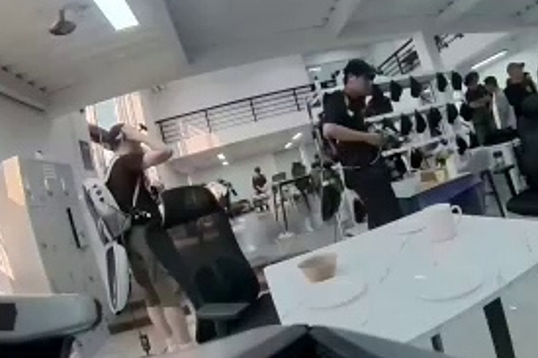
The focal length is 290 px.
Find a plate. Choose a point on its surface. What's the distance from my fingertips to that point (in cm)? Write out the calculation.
Where the fingertips would meet: at (293, 319), depth ≈ 10.7 cm
Plate: at (333, 292), depth ≈ 69.0 cm
Forward = object depth - fingertip depth = 69.0 - 10.7 = 58.3 cm
Right of the fingertips ≈ 5.9 cm
Down from the fingertips ≈ 21.8 cm
Distance = sqrt(forward^2 + right^2 + down^2) = sqrt(58.3^2 + 5.9^2 + 21.8^2) = 62.5 cm
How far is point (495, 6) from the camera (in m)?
3.913
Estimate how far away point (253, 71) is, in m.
5.397
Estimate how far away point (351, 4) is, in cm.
308.1
